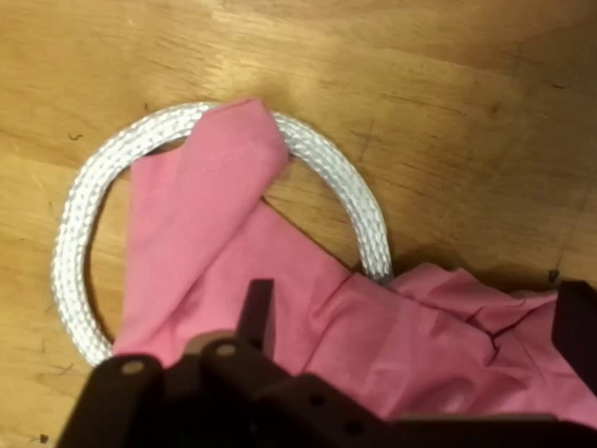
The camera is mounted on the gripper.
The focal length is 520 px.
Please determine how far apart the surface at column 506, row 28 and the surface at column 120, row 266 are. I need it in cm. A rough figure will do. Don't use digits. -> nineteen centimetres
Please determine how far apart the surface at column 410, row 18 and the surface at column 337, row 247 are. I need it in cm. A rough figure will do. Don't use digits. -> ten centimetres
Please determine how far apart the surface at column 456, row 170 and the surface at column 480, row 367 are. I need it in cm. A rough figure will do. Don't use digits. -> nine centimetres
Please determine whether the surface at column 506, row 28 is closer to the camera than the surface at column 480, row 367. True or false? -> true
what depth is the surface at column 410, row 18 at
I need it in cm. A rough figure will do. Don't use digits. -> twenty centimetres
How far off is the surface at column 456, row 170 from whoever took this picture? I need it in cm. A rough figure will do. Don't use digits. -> twenty-two centimetres
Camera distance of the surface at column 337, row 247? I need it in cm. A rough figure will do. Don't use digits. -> twenty-four centimetres
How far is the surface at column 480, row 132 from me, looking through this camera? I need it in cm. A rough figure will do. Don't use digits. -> twenty-one centimetres
